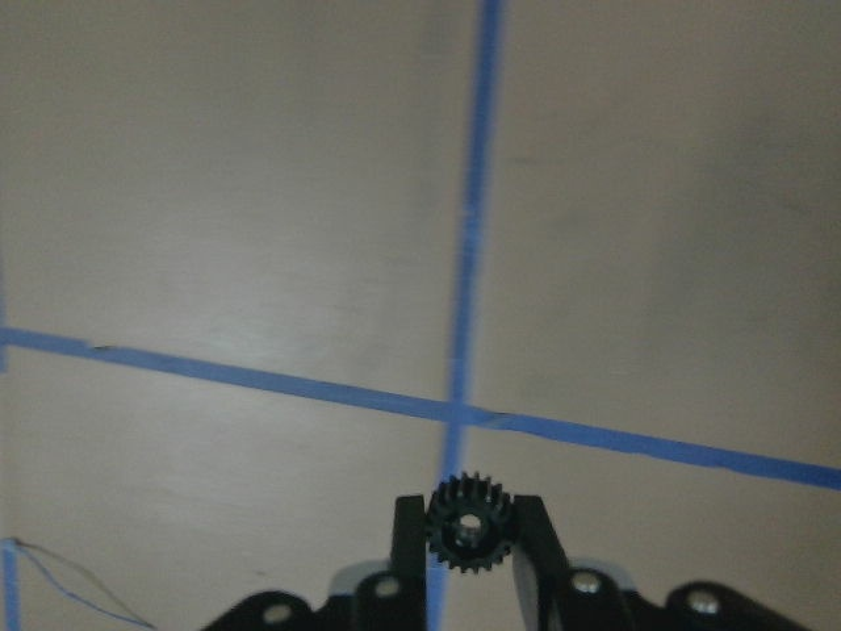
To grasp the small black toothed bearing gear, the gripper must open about 2 cm.
